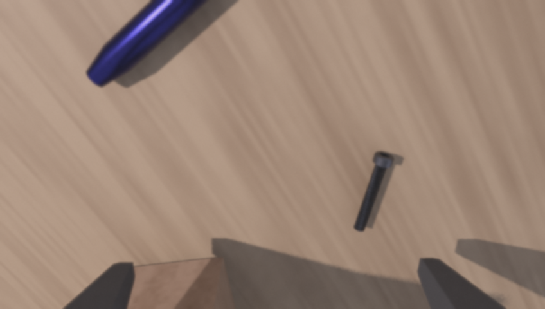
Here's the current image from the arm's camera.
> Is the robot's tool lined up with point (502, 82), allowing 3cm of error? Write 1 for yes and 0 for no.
0
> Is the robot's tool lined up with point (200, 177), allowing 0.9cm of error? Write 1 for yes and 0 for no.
0
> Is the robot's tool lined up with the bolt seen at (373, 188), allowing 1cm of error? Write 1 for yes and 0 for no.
0
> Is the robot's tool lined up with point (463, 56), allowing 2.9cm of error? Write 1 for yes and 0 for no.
0
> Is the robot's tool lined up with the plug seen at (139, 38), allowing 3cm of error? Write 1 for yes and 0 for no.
0
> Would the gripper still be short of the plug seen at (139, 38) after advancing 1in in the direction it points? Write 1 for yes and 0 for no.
0
